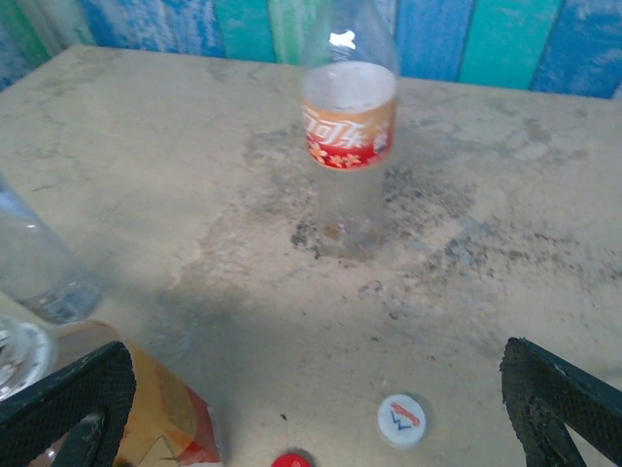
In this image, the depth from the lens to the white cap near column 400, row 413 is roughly twenty-five centimetres.
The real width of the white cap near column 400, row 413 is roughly three centimetres.
